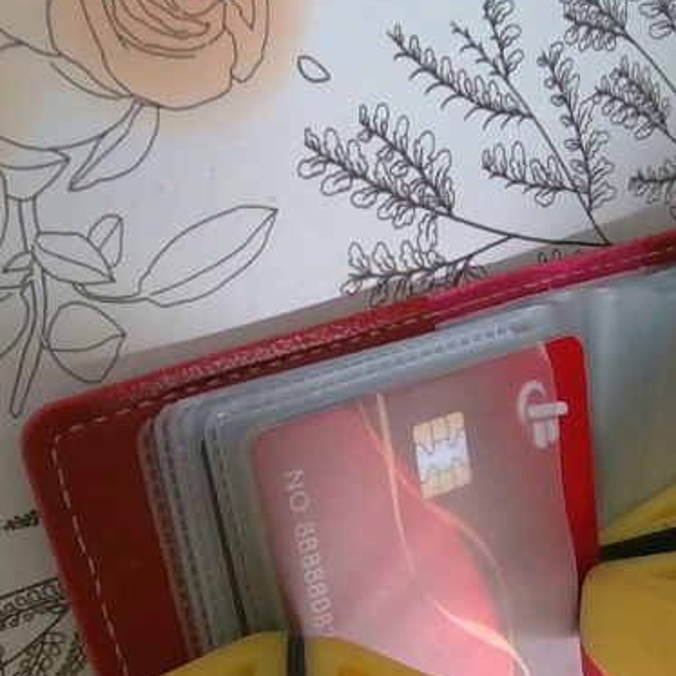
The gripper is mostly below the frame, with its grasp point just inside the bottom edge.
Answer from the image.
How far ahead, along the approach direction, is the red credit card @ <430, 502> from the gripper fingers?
1.3 cm
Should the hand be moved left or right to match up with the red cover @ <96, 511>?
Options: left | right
left
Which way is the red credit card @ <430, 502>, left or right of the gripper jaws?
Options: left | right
right
